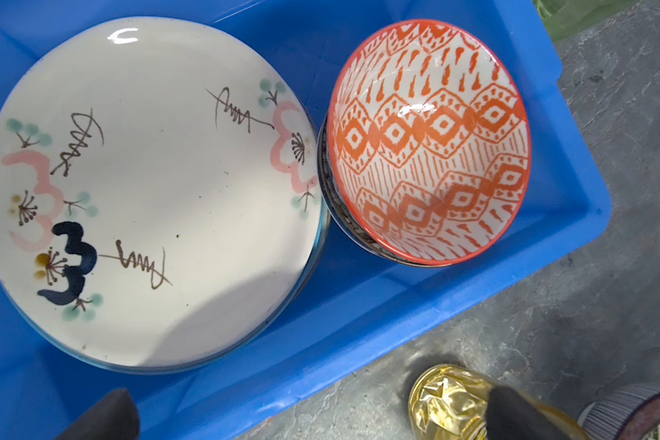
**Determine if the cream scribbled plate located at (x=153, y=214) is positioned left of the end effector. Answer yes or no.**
yes

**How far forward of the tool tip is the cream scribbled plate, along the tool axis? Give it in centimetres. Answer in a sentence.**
Counting only the direction the gripper points, the cream scribbled plate is ahead of the jaw tips by 14.6 centimeters.

